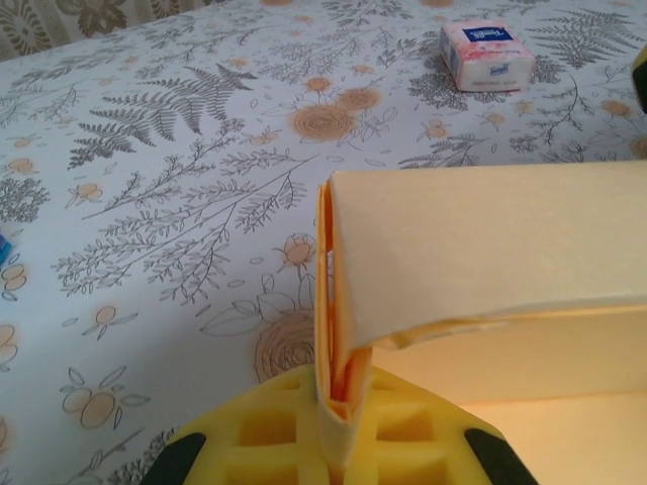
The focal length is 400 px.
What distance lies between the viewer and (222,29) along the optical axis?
0.392 m

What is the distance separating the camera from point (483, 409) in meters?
0.141

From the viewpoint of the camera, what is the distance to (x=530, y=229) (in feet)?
0.200

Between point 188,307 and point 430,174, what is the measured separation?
0.135 meters

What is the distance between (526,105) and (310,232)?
0.200 meters

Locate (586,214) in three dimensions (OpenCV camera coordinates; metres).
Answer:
(0.042, -0.005, 0.063)

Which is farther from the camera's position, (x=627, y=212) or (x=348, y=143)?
(x=348, y=143)

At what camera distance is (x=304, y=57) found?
1.135ft

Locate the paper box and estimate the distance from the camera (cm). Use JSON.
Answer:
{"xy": [485, 237], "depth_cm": 6.0}

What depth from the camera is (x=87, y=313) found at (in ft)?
0.562

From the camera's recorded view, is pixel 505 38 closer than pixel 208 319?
No

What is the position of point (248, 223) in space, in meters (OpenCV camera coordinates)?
(-0.042, -0.010, 0.208)

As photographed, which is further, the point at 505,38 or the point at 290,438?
the point at 505,38

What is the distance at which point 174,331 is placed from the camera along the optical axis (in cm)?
16.5

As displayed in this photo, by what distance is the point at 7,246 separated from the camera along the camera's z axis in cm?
19.0

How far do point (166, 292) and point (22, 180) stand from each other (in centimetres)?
13.6

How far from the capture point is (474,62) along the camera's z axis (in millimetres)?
282

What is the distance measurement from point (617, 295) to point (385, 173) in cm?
4.0
